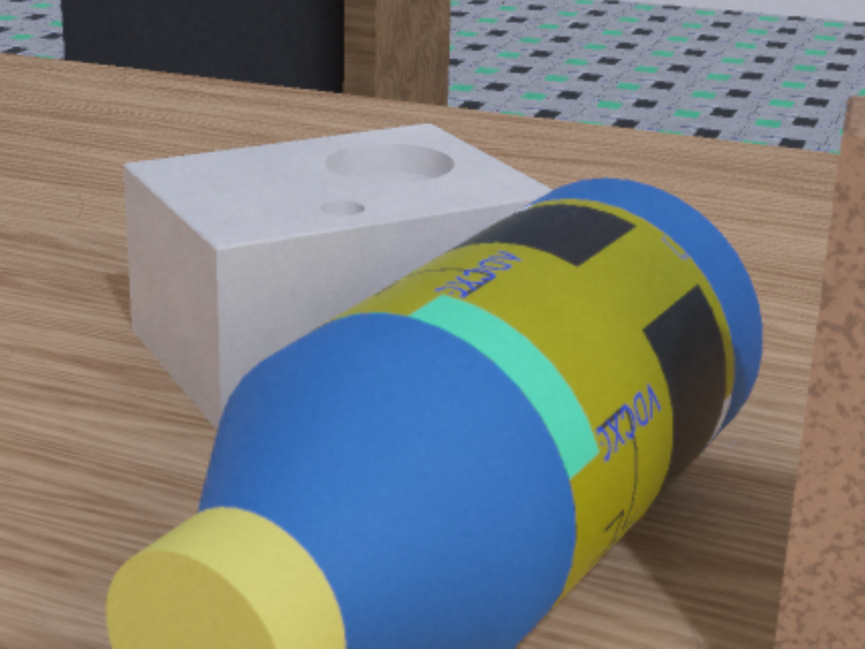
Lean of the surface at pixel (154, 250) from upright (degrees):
0
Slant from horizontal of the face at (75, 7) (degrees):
90
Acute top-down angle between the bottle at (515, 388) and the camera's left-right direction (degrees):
59
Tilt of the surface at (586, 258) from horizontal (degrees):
18
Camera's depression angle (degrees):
24
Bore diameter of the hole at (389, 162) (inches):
1
